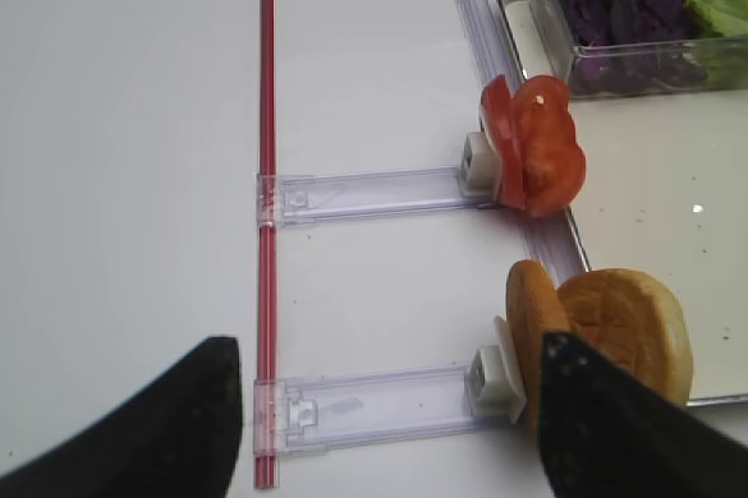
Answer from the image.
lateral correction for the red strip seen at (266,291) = Left
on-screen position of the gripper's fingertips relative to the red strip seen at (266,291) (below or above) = Below
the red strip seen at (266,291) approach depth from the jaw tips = 23.1 cm
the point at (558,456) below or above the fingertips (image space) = Below
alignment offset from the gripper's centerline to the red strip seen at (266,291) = Left: 7.0 cm and down: 9.7 cm
